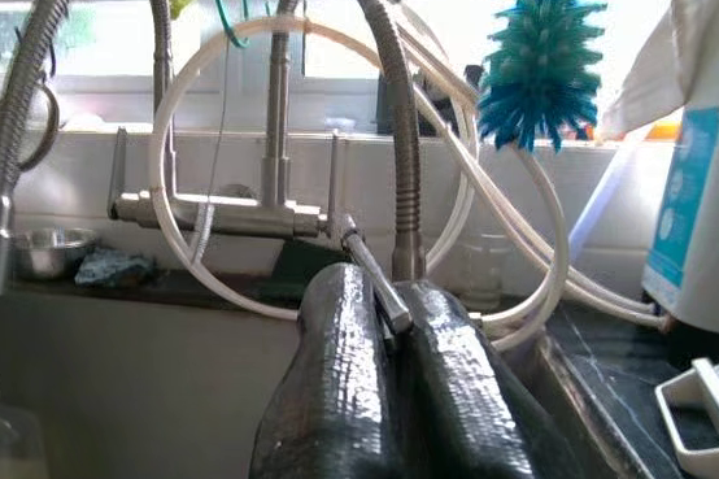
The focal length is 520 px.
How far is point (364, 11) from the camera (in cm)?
28.7
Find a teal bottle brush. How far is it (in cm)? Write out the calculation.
Pixel: (539, 85)
Edge pixels: (487, 58), (588, 67)
Apparent size = √((588 − 487)² + (67 − 58)²) = 101 px
True size ≈ 4.6 cm
Depth = focal length × true size / apparent size = 520 × 4.6 / 101 = 23.7 cm
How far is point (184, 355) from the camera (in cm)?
44.5
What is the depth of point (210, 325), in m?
0.431
